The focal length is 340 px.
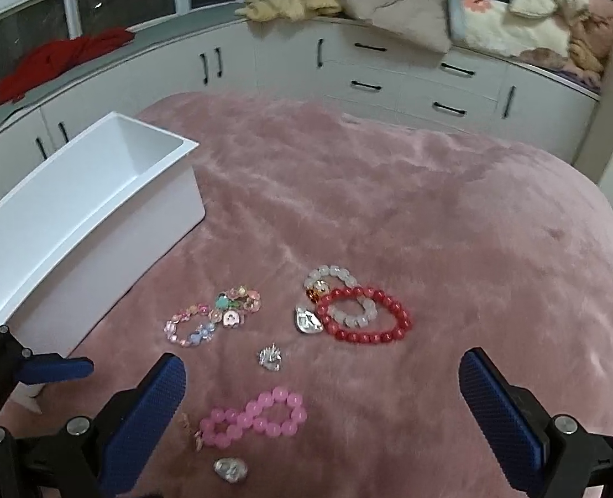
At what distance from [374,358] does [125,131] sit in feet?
1.214

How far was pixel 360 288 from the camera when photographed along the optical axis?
0.952 ft

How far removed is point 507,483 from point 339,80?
1.454 meters

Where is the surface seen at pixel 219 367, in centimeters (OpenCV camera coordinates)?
(-7.1, 9.5, 25.6)

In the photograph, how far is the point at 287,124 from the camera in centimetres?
45.0

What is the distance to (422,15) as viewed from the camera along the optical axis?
926 millimetres

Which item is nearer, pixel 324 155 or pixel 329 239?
pixel 329 239

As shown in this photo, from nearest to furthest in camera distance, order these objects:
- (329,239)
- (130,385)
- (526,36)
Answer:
(130,385), (329,239), (526,36)

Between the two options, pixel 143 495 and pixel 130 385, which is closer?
pixel 143 495

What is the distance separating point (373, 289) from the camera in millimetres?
287

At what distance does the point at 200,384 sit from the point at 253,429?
5.7 centimetres

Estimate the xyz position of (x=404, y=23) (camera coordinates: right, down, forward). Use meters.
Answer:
(0.327, -0.779, 0.946)

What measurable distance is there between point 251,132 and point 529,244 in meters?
0.365

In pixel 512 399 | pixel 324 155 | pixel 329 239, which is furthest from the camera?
pixel 324 155

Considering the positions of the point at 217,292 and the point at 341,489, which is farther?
the point at 217,292

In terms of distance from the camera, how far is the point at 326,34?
1.183m

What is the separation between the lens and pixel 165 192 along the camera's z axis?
290 mm

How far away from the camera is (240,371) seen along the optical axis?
0.254 meters

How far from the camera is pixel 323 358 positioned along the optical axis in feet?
0.844

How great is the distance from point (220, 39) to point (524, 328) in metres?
1.391

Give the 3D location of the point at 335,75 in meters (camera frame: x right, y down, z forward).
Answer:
(0.115, -0.735, 1.308)

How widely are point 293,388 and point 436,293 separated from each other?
139mm

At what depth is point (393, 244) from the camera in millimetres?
316
